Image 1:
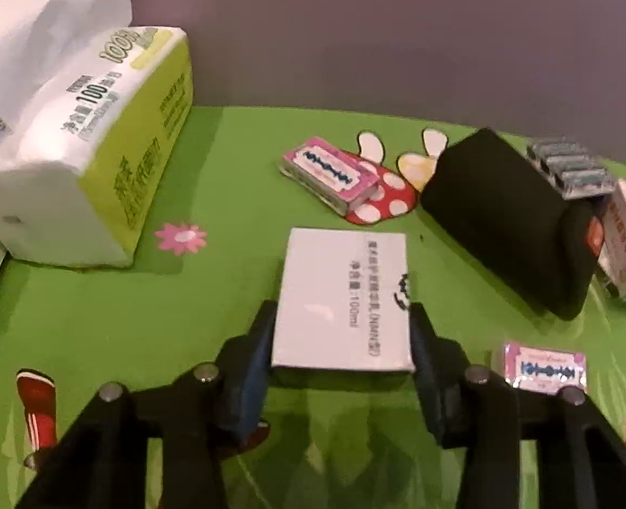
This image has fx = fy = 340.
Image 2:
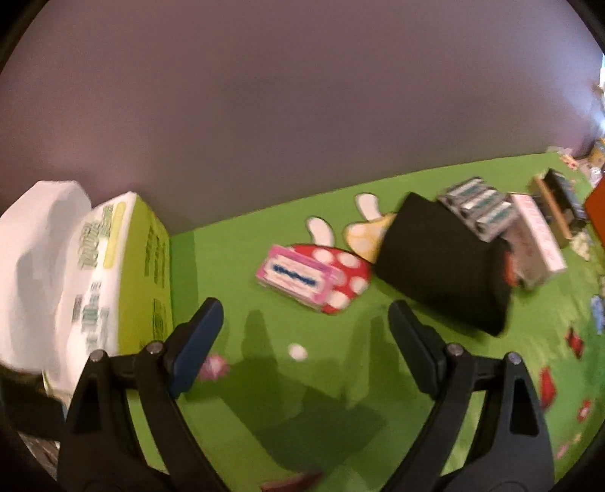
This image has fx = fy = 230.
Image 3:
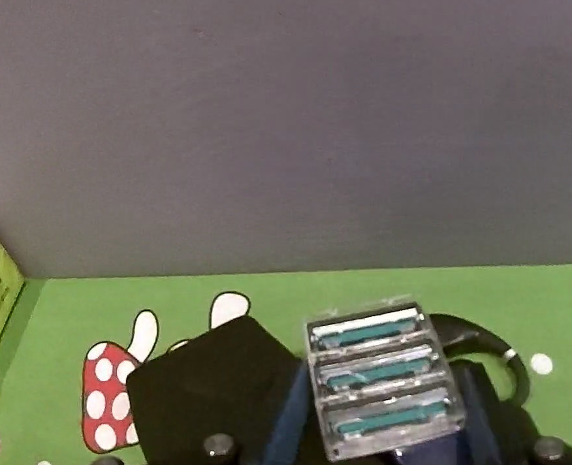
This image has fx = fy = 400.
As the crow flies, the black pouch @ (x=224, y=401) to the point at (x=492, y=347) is 10.6 cm.
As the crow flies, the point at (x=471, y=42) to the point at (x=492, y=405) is 11.9 cm.
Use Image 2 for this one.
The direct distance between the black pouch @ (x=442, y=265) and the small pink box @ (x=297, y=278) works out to 9.4 cm.
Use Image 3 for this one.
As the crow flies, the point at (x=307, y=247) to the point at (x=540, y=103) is 12.4 cm.
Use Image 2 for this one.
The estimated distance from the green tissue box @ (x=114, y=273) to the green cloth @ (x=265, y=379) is 11.2 cm.
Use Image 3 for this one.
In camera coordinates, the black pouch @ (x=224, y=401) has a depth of 13.0 cm.
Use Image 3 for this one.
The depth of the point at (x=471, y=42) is 11.9 cm.
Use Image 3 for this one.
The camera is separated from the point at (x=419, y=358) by 12.1 cm.
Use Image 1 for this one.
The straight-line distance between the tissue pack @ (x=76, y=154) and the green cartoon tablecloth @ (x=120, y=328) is 7.7 cm.
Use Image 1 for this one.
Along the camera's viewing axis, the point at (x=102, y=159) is 11.2 cm out.
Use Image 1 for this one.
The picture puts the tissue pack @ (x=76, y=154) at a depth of 9.8 cm.
